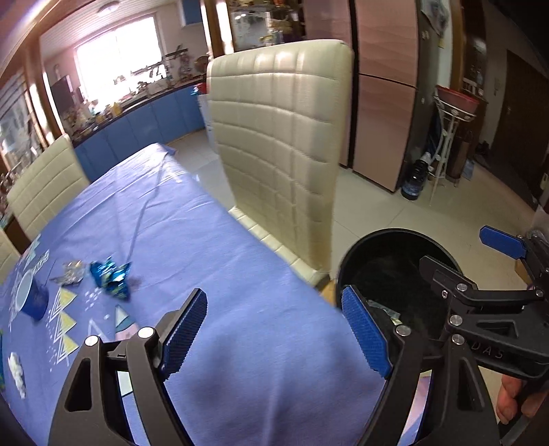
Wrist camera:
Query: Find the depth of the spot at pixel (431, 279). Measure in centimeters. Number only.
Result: 11.0
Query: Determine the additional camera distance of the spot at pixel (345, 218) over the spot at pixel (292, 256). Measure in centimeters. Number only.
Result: 66.9
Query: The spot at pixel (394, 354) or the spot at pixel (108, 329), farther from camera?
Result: spot at pixel (108, 329)
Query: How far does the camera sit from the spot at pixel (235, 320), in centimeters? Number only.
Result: 16.8
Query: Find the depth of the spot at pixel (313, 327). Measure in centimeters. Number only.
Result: 15.8
